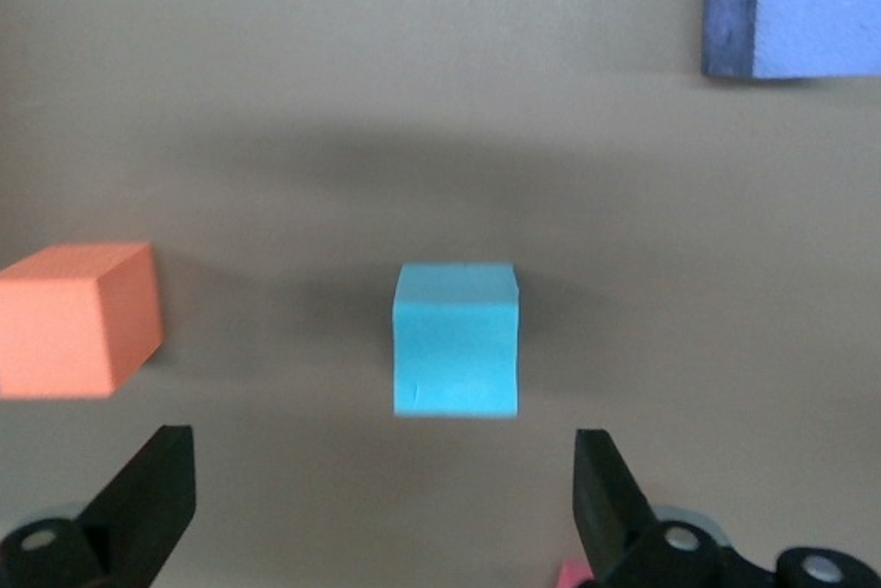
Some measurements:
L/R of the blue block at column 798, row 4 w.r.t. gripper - Right.
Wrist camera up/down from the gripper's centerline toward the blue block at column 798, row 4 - Up.
